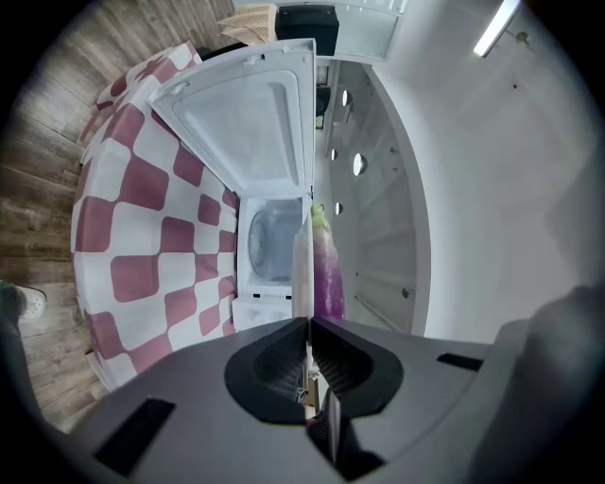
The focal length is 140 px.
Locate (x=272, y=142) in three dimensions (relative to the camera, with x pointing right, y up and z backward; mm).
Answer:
(-57, 188, -225)

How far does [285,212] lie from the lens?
66.8 centimetres

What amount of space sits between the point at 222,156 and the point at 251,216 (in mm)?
234

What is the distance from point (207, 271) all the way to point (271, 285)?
0.193m

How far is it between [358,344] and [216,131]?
0.329 m

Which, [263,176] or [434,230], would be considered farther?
[434,230]

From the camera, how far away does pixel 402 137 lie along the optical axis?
1.294 m

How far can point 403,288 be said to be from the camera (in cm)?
255.5

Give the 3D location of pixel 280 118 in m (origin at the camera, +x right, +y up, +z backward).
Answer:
(-0.036, 0.193, -0.175)

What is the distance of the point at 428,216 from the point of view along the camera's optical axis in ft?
3.651

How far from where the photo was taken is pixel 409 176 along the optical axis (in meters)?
1.299

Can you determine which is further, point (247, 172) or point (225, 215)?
point (225, 215)

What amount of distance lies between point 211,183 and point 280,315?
0.395 metres

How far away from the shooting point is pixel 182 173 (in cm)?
21.3

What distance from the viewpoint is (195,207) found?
0.261 m

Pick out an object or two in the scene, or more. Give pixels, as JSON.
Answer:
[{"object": "eggplant", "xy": [329, 268]}]

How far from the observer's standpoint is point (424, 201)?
3.727 feet
